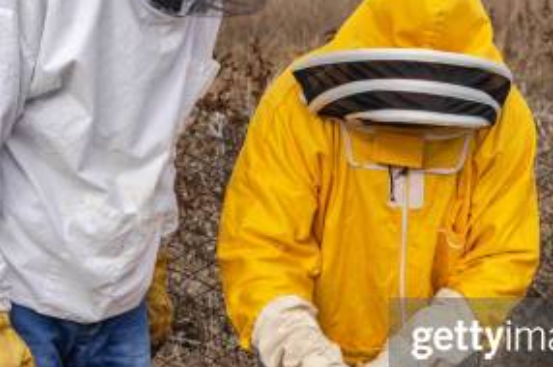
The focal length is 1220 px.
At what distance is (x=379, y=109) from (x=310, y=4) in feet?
39.0

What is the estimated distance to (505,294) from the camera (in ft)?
7.99

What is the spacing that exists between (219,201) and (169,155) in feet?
6.42

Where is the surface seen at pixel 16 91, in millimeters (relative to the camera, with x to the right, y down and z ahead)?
(-439, -155, 2075)

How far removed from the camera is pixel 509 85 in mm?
2394

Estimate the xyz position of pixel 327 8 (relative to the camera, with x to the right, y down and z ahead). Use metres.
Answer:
(0.58, -1.98, 13.97)

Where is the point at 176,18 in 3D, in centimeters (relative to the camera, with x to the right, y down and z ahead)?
(-18, -31, 229)

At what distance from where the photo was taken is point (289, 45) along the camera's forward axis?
435 inches

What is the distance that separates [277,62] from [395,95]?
21.8ft

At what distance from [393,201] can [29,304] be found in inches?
28.9

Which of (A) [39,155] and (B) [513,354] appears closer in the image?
(A) [39,155]

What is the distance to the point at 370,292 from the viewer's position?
250cm

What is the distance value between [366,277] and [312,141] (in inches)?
12.0

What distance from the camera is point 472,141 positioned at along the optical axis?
8.16ft

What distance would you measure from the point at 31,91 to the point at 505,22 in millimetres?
9412

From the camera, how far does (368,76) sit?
2.30 meters

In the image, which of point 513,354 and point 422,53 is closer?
point 422,53

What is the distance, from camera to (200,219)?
4.34 meters

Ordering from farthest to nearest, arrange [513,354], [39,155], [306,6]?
1. [306,6]
2. [513,354]
3. [39,155]

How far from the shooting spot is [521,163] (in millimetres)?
2495

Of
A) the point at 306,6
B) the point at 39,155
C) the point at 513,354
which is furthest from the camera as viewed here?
the point at 306,6

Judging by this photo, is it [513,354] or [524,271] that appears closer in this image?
[524,271]

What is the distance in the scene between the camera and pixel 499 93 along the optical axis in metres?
2.36
